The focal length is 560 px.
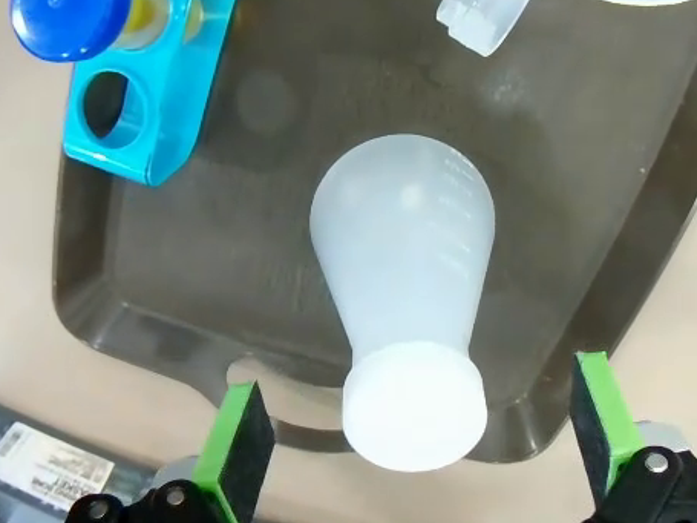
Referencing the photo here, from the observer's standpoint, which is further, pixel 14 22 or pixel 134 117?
pixel 134 117

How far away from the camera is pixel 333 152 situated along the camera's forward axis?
0.251 meters

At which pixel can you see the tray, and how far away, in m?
(639, 203), 0.250 m

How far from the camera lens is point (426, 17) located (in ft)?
0.720

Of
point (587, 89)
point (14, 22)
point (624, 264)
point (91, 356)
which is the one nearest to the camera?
point (14, 22)

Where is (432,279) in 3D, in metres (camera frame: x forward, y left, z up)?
(0.169, -0.026, -0.006)

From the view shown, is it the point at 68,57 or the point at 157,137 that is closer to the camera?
the point at 68,57

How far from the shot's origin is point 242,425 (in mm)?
128

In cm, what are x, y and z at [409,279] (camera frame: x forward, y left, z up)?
(16.8, -1.9, -0.6)

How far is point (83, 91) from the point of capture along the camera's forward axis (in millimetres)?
185

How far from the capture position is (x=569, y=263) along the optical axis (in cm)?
27.0

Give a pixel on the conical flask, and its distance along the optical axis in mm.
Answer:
(403, 289), 165 mm

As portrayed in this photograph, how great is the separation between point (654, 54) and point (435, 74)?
10.5 cm

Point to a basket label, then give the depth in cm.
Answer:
(49,467), 33.1 cm

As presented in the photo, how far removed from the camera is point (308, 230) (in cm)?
27.0

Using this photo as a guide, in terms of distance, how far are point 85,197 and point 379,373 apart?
18.7 cm

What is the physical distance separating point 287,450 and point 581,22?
30.2cm

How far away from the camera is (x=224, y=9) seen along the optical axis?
0.688 ft

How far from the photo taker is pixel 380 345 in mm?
147

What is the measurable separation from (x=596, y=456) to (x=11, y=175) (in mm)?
306
